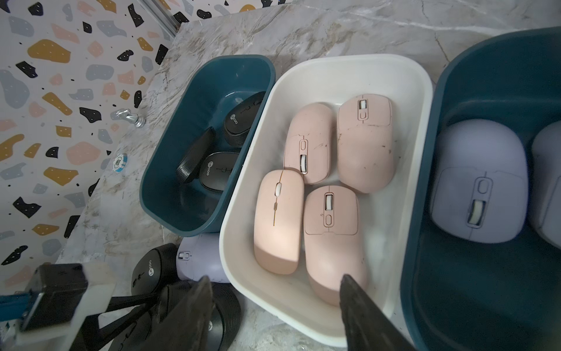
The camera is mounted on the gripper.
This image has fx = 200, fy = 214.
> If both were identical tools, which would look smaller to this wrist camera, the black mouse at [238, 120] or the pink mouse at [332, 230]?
the black mouse
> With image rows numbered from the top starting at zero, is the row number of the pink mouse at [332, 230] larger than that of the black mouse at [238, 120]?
yes
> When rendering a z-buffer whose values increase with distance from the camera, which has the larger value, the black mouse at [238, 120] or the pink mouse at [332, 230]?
the black mouse
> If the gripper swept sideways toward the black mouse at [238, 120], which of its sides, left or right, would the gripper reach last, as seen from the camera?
left
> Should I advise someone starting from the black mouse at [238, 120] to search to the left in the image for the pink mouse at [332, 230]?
no
